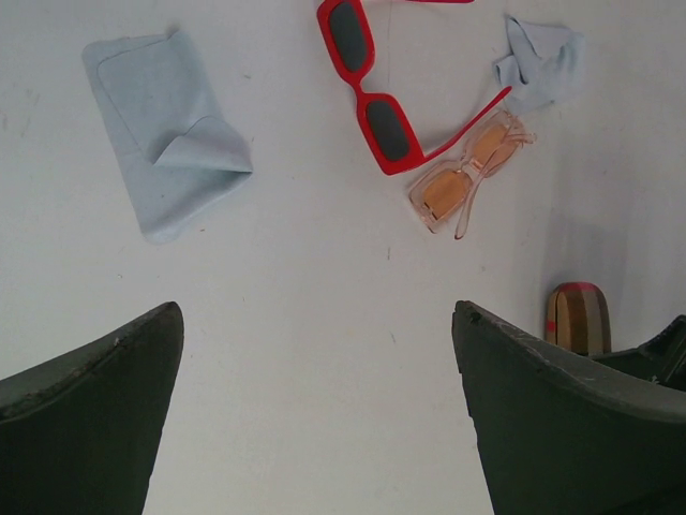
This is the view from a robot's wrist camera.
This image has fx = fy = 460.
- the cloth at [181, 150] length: 12.2 centimeters
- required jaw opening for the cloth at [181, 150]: 7.5 centimeters
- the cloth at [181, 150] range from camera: 30.6 centimeters
